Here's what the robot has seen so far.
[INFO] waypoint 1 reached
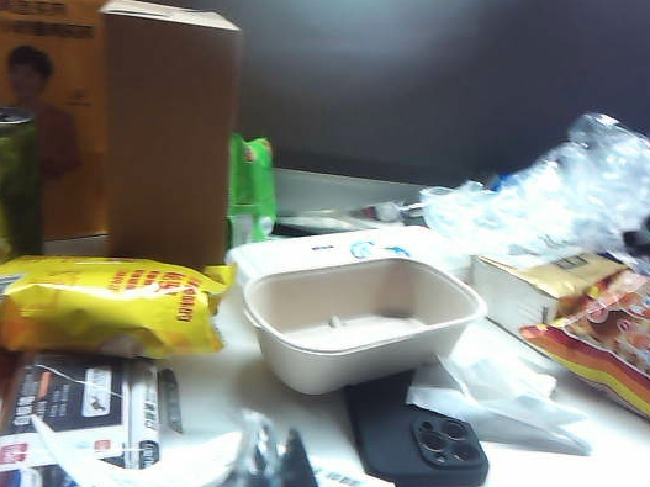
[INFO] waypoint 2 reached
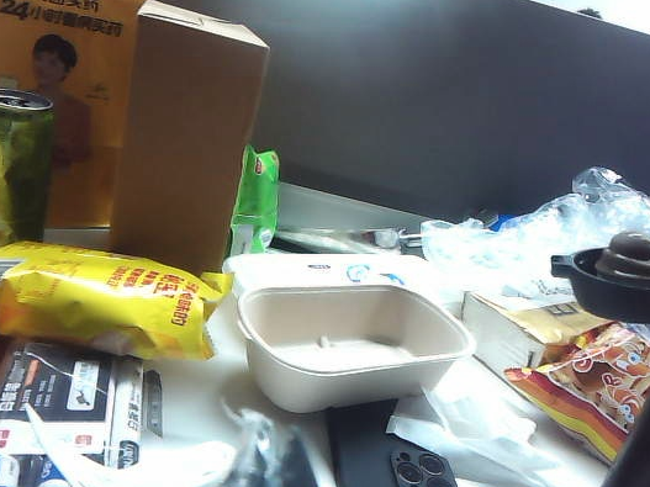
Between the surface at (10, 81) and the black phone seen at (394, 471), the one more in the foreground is the black phone seen at (394, 471).
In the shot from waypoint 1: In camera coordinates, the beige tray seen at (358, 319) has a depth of 19.1 in.
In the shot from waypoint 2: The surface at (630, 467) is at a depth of 9.9 in.
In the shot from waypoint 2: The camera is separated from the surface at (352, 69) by 26.8 in.
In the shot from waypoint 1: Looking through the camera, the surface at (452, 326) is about 15.9 in away.
